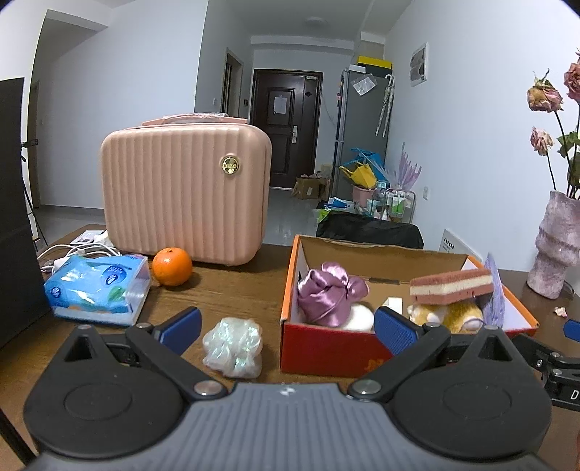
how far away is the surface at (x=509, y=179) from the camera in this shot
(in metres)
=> About 0.82 metres.
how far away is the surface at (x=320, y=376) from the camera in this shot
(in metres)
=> About 0.26 metres.
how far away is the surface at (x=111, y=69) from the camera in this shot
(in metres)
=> About 2.09 metres.
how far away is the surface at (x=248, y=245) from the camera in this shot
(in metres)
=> About 0.43 metres.
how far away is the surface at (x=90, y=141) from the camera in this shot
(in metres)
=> About 2.41 metres.
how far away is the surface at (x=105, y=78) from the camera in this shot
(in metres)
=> About 2.13 metres.
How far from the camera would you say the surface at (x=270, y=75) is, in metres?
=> About 4.00 metres.
